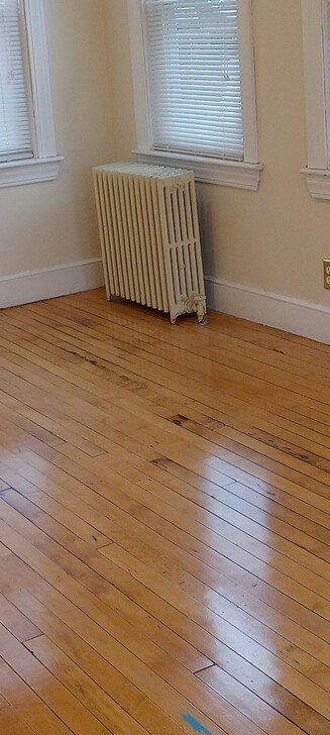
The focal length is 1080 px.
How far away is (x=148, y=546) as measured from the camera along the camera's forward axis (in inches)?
116

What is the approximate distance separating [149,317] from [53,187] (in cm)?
91

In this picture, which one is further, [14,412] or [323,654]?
[14,412]

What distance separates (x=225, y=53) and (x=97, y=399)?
166 cm

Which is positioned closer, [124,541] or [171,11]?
[124,541]

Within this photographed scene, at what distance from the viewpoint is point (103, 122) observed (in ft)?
18.1

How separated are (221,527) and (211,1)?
2.58 metres

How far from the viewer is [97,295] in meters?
5.56

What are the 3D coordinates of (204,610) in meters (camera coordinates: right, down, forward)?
(0.09, 0.57, 2.61)

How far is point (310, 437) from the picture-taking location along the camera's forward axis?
11.6ft

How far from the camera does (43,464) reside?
3.51m

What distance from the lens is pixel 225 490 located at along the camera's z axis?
10.6ft

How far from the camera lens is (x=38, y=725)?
2262mm

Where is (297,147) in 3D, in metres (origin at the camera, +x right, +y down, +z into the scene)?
(0.53, -0.89, 4.32)

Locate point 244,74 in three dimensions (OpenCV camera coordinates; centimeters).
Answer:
(34, -123, 446)

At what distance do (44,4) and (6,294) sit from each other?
1.44 metres

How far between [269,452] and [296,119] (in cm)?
152

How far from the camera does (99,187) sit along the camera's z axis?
203 inches

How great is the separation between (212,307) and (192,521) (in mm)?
2167

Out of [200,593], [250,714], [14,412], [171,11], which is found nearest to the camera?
[250,714]

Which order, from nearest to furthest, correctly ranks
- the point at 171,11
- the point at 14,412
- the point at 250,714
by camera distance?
the point at 250,714 < the point at 14,412 < the point at 171,11

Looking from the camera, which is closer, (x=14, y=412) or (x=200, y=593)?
(x=200, y=593)

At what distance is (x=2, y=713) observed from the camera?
90.9 inches
